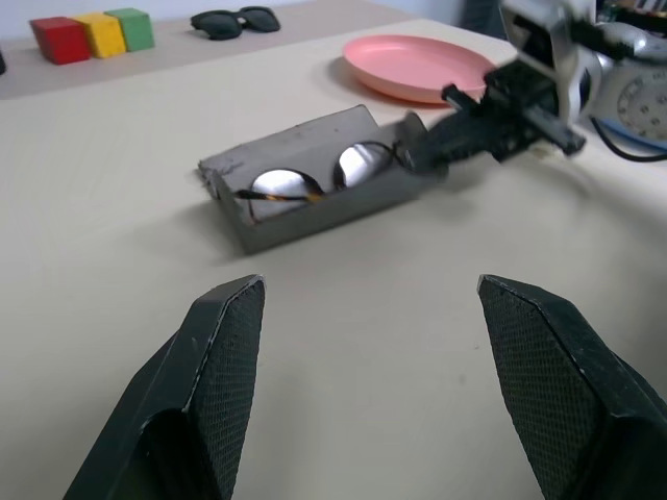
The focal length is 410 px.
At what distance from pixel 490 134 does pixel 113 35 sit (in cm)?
48.8

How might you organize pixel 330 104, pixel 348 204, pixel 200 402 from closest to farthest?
1. pixel 200 402
2. pixel 348 204
3. pixel 330 104

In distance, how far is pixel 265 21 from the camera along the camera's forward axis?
0.637m

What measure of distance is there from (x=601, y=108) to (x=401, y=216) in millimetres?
182

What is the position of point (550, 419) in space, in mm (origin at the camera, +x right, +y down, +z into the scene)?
(37, 29, 70)

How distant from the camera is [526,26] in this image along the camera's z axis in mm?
259

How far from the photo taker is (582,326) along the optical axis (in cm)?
7.1

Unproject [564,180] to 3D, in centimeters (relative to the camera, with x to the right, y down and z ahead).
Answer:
(19.8, -6.1, 35.1)

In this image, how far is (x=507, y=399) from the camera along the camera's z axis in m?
0.089

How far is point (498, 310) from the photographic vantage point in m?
0.094

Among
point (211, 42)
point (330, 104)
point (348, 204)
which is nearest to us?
point (348, 204)

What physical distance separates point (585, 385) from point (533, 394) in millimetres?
16

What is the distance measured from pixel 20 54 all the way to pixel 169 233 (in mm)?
450

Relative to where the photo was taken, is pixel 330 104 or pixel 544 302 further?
pixel 330 104

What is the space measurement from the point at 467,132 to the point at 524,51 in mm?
65

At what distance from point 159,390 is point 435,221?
25.8 cm

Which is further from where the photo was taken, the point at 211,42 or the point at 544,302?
the point at 211,42

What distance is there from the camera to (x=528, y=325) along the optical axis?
7.9 centimetres

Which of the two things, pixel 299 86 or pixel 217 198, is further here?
pixel 299 86

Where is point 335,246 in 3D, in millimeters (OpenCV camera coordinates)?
(1, -4, 269)

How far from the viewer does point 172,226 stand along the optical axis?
273mm

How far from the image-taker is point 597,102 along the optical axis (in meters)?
0.313

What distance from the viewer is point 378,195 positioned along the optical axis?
288 mm
